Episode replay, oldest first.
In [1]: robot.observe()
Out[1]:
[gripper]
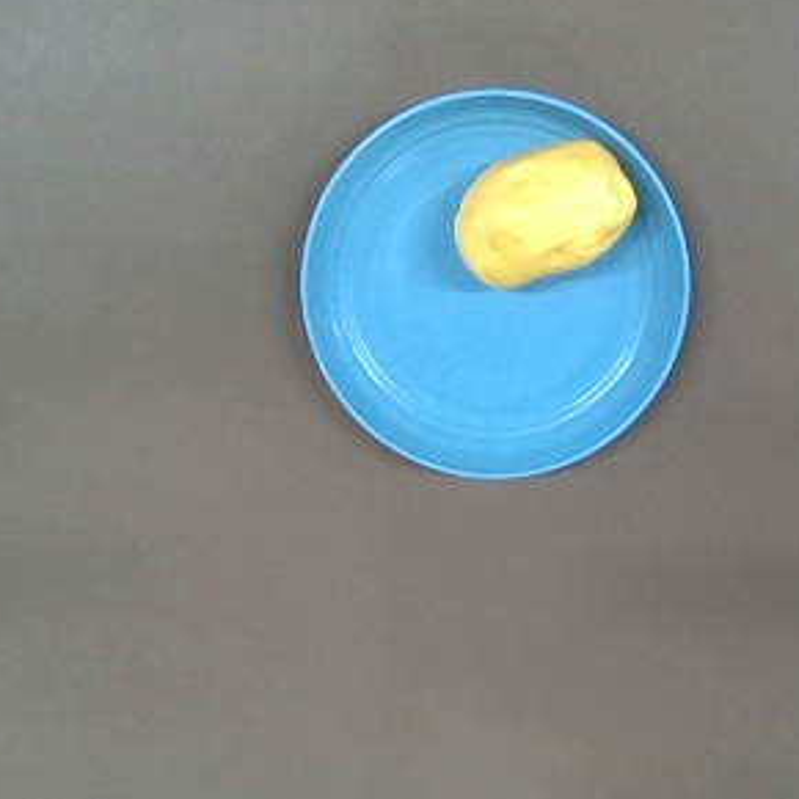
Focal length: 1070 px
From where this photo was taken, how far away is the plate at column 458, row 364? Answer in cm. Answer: 56.8
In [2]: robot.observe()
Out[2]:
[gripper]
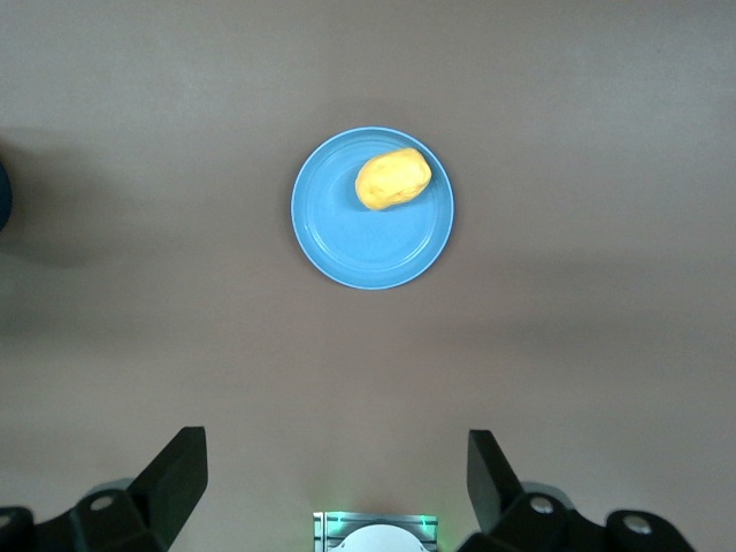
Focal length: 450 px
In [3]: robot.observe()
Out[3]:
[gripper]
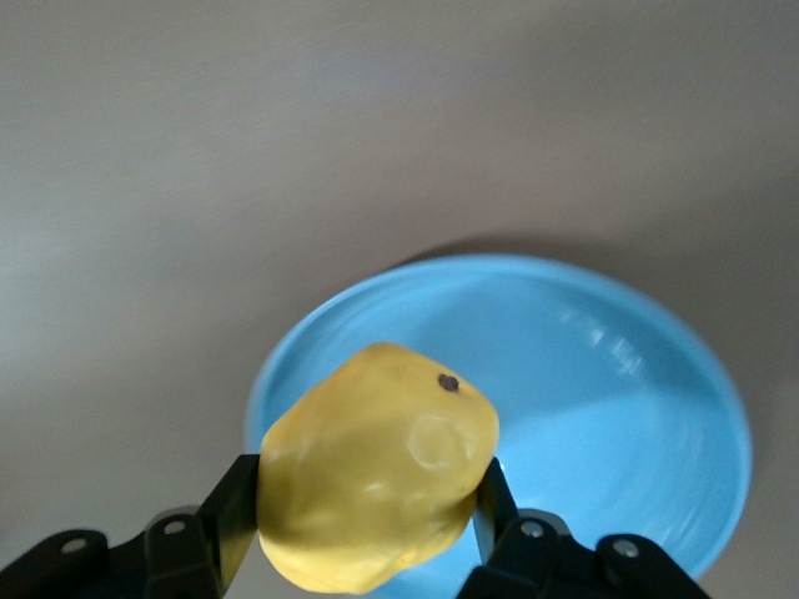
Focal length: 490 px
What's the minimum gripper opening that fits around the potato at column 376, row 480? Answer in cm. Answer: 7.5
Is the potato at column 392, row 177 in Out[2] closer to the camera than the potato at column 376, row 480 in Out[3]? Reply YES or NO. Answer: NO.
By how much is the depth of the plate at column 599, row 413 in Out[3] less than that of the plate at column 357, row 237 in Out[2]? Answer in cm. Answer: 37.3
